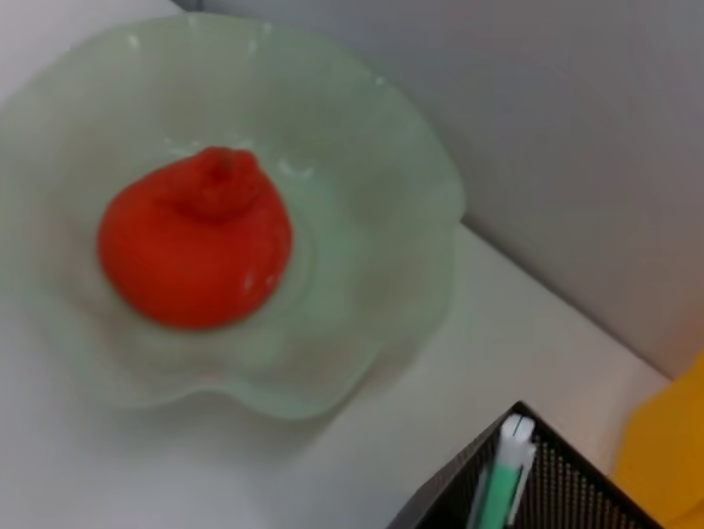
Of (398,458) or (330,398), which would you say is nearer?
(330,398)

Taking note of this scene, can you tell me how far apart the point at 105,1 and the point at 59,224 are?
184 millimetres

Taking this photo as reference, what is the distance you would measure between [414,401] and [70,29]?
29.3 centimetres

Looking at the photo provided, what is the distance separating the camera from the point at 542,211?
384 millimetres

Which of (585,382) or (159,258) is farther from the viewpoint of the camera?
(585,382)

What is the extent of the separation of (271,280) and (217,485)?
9.3 cm

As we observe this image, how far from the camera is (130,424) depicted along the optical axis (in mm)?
318

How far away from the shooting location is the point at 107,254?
0.322 metres

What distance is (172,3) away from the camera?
18.13 inches

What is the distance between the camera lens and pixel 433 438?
34.6 cm

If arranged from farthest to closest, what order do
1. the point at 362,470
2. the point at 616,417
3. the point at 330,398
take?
the point at 616,417 > the point at 362,470 > the point at 330,398

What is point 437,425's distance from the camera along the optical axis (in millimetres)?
350

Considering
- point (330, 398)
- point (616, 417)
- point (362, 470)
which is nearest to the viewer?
point (330, 398)

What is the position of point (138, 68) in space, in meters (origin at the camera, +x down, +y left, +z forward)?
(-0.098, 0.107, 0.367)

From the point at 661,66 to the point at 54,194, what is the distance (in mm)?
268

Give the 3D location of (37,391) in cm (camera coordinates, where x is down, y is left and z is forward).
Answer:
(5.5, 13.5, 31.6)

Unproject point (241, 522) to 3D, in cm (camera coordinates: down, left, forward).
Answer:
(10.8, 4.6, 30.7)

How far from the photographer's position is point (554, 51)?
32.7cm

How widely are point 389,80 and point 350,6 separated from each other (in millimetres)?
43

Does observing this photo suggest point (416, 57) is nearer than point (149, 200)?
No

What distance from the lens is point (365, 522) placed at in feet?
1.044

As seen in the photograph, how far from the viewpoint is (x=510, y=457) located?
0.230 meters

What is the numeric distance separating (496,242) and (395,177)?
0.078m
